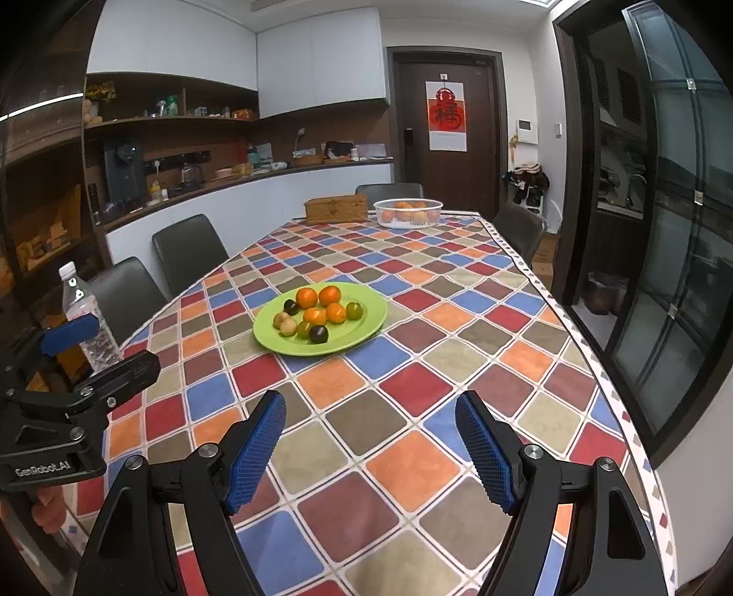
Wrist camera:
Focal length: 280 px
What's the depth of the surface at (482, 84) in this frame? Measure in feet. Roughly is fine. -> 6
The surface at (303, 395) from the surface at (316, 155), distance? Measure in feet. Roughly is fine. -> 7
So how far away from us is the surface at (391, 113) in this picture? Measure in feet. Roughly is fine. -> 6
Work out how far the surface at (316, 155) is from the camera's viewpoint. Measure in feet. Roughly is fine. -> 7
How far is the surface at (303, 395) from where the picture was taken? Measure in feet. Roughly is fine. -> 1
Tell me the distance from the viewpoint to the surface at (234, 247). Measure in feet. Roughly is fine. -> 5
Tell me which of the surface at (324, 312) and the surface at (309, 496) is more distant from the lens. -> surface at (324, 312)
